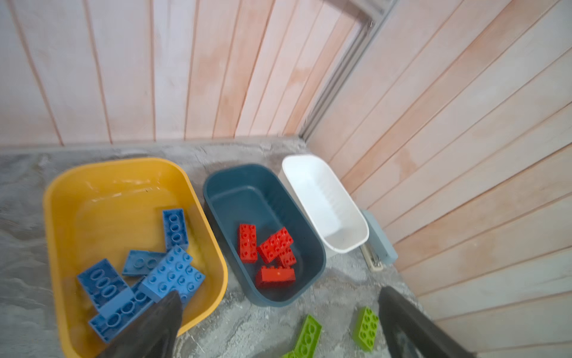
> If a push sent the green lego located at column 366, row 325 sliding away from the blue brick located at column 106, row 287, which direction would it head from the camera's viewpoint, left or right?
right
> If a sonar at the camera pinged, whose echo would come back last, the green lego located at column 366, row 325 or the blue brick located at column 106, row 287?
the green lego
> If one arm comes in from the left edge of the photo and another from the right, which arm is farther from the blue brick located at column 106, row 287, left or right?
right
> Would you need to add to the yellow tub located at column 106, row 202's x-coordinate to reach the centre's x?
yes
